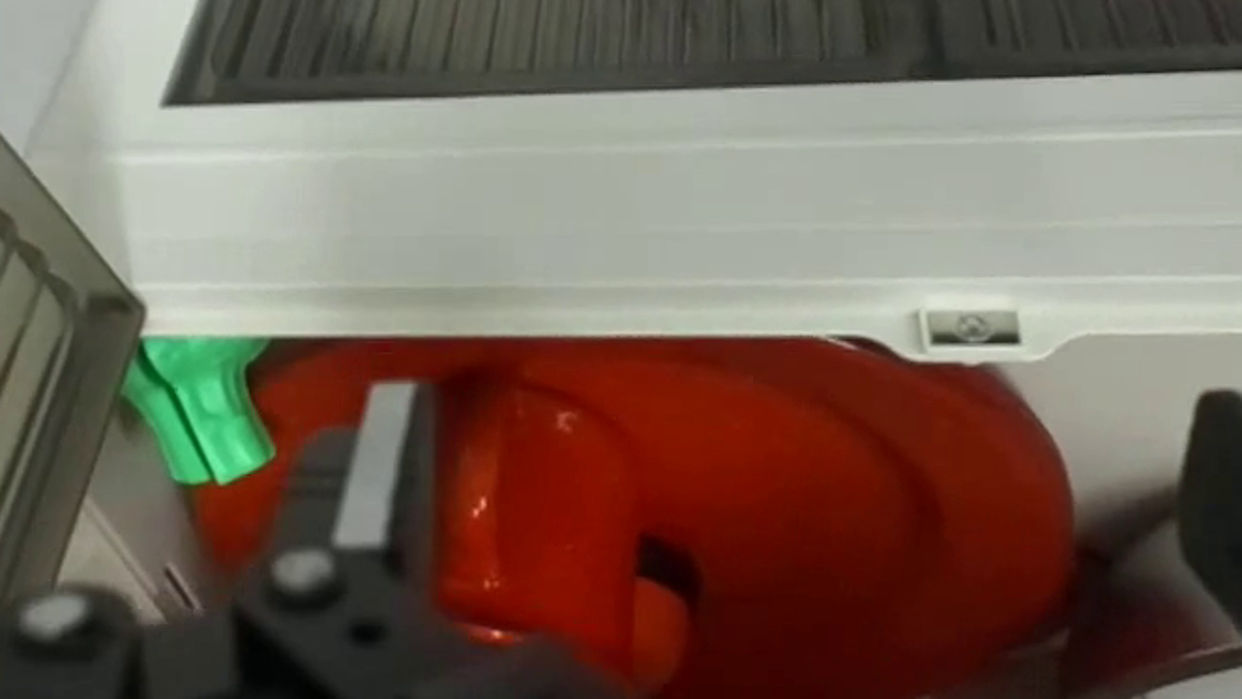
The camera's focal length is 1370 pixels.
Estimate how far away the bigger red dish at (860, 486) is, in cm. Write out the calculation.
Real size ≈ 25.1 cm
Opposite edges: (199, 535), (1074, 535)
Size in the image = 1074 - 199 = 875 px
Distance = focal length · real size / size in the image = 1370 · 25.1 / 875 = 39.3 cm
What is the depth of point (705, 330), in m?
0.290
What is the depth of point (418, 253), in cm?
30.7
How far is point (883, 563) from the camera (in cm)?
40.7
